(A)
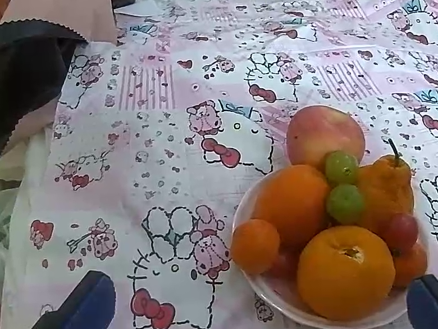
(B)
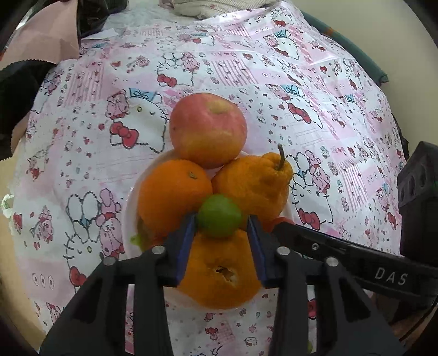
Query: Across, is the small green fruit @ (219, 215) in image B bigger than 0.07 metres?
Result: no
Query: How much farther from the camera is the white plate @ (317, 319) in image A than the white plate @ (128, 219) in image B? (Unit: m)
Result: 0.108 metres
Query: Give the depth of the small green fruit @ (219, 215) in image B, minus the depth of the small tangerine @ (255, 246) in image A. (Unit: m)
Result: -0.157 metres
